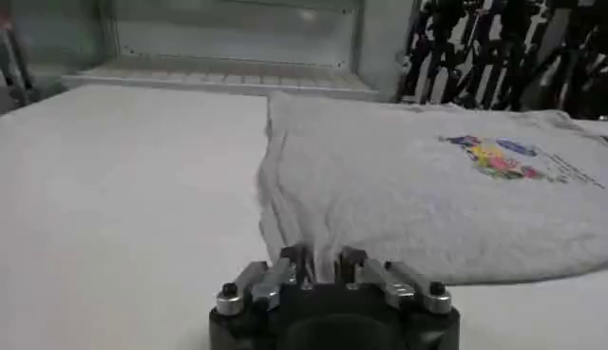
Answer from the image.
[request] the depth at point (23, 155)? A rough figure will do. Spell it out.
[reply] Thirty-two centimetres.
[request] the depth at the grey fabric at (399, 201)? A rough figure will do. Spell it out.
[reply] Thirty centimetres.
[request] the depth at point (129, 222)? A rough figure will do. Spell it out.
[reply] Twenty-five centimetres.
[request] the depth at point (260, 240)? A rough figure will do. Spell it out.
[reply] Twenty-four centimetres.
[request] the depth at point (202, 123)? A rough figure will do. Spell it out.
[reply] Forty-six centimetres.
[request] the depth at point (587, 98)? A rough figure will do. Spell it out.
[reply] One hundred twenty-three centimetres.
